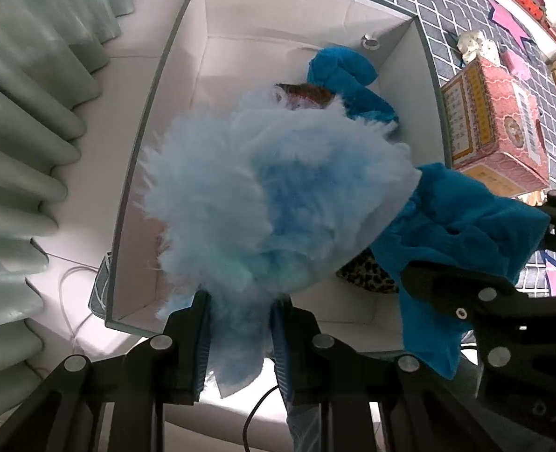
<question>Which object lies further away from the lens, the surface at (x=89, y=150) or the surface at (x=409, y=55)?</question>
<answer>the surface at (x=89, y=150)</answer>
<question>dist the surface at (x=347, y=201) to the surface at (x=409, y=55)? Use cm.</question>
<answer>21.8cm</answer>
<question>Is the surface at (x=253, y=358) nearer to the point the photo was taken from than the surface at (x=397, y=43)?</question>
<answer>yes</answer>
<question>At what distance from the camera does the surface at (x=347, y=201) appear? Use cm.</question>
<answer>9.3cm</answer>
